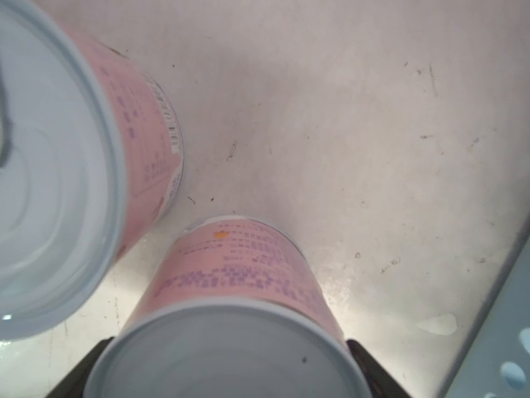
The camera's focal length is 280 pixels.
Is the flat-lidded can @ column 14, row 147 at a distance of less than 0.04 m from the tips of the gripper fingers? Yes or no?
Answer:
No.
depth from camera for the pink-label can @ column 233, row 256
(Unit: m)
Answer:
0.085 m.
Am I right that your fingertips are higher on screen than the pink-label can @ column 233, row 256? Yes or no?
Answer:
No.
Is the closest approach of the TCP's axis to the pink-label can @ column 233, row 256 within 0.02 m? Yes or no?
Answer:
No.
